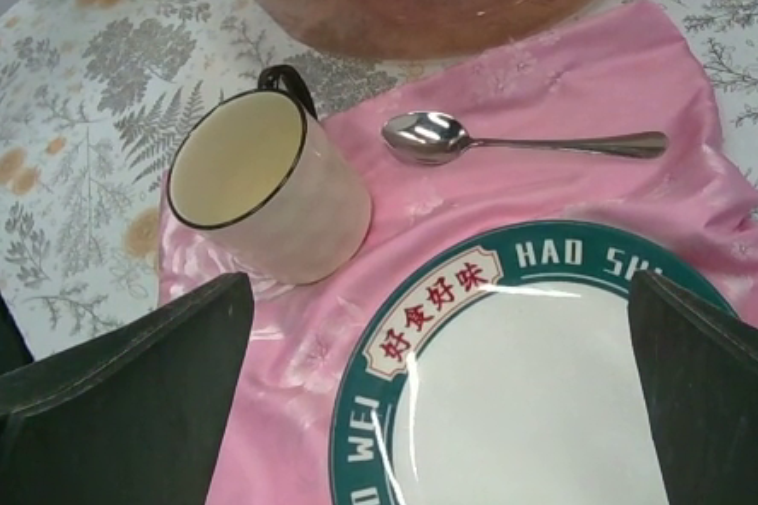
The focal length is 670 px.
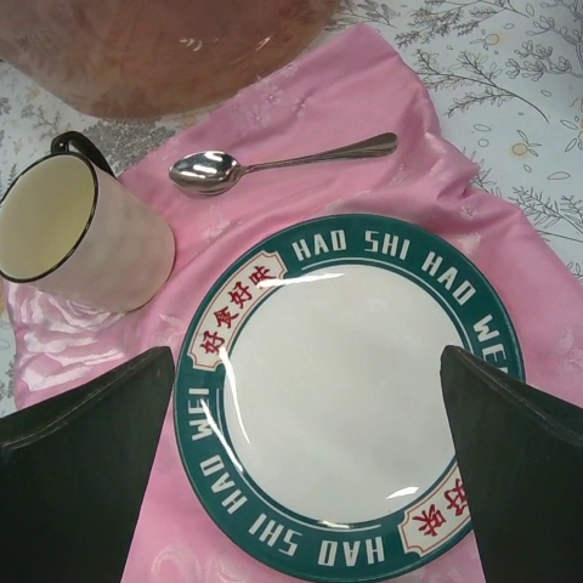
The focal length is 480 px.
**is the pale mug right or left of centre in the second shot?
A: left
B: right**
A

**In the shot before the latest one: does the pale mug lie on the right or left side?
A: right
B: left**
B

